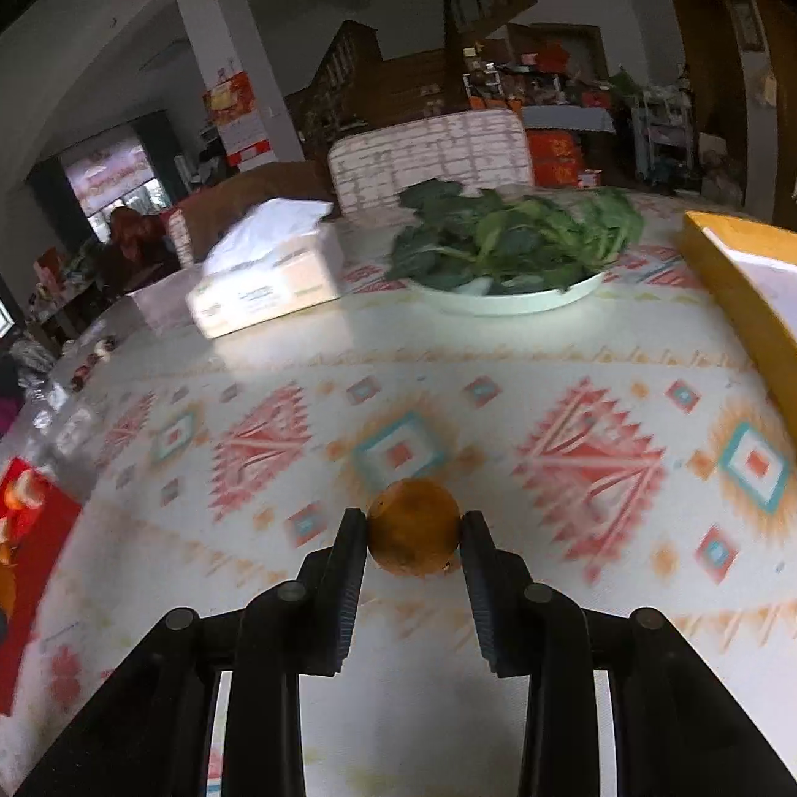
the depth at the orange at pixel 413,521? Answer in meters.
0.115 meters

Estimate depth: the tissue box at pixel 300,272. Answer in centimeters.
28.4 centimeters

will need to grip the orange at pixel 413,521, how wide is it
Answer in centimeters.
2.9 centimeters

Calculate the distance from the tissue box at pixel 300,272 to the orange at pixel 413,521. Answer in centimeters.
24.7 centimeters

